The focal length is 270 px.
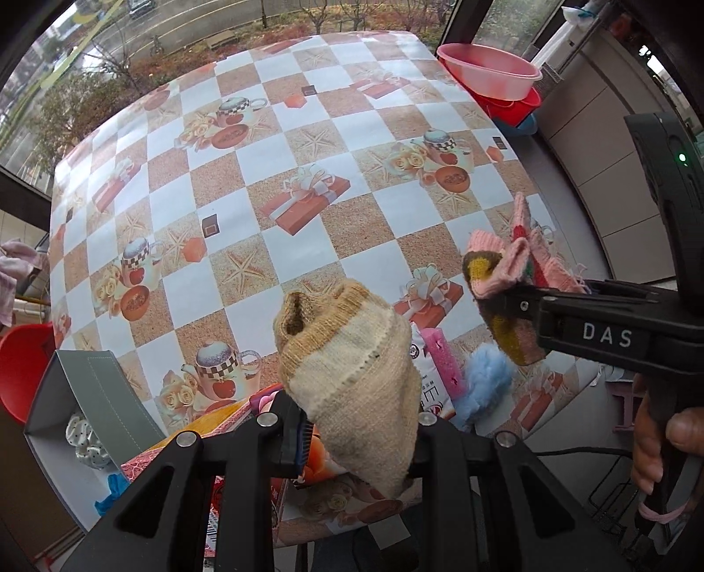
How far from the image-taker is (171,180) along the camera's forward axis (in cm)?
27.4

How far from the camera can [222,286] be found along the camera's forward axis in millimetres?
266

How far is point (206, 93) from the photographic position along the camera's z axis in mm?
290

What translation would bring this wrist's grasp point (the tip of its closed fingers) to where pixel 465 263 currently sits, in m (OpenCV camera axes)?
(0.070, -0.056, 0.013)

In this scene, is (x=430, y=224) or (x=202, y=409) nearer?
(x=202, y=409)

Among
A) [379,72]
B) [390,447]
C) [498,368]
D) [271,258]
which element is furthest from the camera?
[379,72]

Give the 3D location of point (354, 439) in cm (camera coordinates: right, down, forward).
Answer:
(0.3, 3.7, 6.5)

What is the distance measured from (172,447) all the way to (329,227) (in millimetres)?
257

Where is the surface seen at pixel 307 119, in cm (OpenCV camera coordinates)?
(-4.9, -23.9, 29.8)

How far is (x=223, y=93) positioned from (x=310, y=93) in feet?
0.456

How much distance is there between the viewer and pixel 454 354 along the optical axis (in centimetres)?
27.6

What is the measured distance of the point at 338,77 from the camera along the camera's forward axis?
31.2cm

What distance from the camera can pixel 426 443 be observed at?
71 millimetres

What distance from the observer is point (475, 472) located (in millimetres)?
65

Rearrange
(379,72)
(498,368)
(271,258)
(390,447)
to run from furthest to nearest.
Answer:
1. (379,72)
2. (271,258)
3. (498,368)
4. (390,447)

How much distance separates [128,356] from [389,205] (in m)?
0.362

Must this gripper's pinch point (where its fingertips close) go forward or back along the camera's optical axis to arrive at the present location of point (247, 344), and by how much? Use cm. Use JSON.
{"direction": "forward", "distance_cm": 13.0}

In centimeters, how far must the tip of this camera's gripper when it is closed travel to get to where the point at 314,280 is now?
15.6

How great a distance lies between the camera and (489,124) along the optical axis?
32.3 centimetres

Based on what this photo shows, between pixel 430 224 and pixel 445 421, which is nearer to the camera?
pixel 445 421

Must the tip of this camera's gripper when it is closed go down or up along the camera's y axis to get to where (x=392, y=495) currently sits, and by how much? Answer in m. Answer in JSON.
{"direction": "down", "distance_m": 0.026}

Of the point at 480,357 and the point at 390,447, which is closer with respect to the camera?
the point at 390,447

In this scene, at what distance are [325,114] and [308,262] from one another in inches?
8.38

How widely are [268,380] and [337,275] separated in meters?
0.129

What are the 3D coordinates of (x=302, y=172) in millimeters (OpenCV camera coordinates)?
(-50, -149, 289)

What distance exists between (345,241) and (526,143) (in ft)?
4.569

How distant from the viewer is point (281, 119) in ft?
0.968
